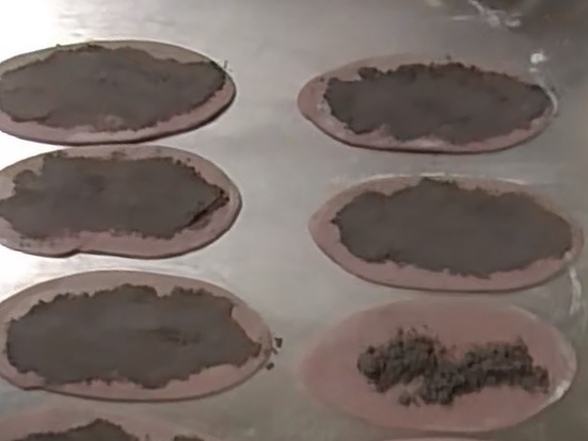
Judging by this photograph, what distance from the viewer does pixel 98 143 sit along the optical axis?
1.766ft

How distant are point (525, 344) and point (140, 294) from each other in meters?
0.263

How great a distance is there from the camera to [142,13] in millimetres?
574

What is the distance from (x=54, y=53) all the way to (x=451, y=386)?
0.383 meters

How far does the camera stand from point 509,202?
0.524 m

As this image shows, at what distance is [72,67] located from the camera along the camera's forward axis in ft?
1.834

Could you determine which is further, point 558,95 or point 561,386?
point 558,95

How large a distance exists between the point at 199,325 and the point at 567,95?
1.073 ft

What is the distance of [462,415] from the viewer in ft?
1.557

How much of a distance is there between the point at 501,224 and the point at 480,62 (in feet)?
0.436

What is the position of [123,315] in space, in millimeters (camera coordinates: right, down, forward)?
(-116, 65, 496)

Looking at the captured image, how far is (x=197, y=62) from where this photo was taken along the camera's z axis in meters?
0.560

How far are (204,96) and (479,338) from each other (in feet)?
0.872

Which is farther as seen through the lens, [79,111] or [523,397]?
[79,111]

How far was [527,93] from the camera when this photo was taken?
54.7cm

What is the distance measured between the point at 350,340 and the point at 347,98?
0.180 metres

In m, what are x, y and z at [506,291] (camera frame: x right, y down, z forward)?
(0.149, 0.050, 0.507)

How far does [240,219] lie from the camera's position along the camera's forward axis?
0.525 metres

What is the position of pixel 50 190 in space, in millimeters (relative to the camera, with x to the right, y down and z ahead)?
(-175, -22, 524)

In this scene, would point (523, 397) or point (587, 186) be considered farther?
point (587, 186)

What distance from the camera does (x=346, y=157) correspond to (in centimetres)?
54.0
